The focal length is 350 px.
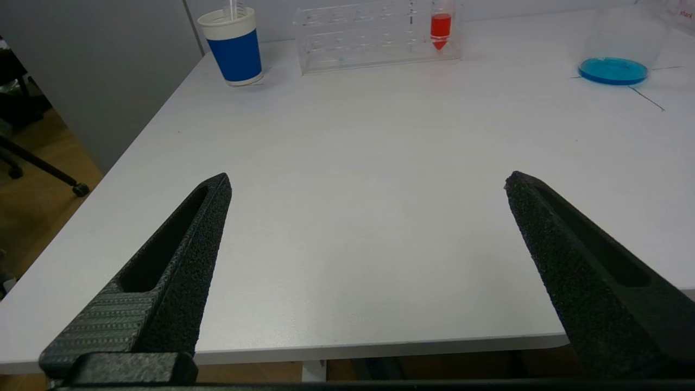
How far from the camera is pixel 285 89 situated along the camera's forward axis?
0.495m

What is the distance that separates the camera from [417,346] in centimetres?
21.2

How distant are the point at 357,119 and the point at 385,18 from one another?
1.085ft

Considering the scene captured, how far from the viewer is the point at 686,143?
12.56 inches

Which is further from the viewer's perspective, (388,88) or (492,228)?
(388,88)

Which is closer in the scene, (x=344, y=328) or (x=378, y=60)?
(x=344, y=328)

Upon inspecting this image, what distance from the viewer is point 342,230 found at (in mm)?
284

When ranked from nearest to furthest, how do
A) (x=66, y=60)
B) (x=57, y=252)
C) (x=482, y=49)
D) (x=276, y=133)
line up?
1. (x=57, y=252)
2. (x=276, y=133)
3. (x=482, y=49)
4. (x=66, y=60)

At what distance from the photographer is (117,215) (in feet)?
1.081

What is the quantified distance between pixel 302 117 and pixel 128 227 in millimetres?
222

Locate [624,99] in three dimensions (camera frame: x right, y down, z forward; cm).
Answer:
(31.1, -10.3, 38.5)

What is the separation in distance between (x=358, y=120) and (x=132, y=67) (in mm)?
648

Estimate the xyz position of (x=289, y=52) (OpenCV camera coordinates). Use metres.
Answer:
(-0.096, -0.246, 0.615)

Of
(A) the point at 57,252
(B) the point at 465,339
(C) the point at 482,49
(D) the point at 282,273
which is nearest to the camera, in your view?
(B) the point at 465,339

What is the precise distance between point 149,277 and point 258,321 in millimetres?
165

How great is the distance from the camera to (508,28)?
0.591 meters

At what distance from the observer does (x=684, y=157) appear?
0.305 metres

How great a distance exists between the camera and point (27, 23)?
0.721m

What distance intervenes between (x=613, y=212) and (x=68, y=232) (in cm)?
46.5

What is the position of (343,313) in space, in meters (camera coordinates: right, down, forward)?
(0.000, 0.079, 0.229)

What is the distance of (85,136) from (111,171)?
700 millimetres

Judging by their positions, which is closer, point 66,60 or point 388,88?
point 388,88

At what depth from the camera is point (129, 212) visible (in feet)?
1.083
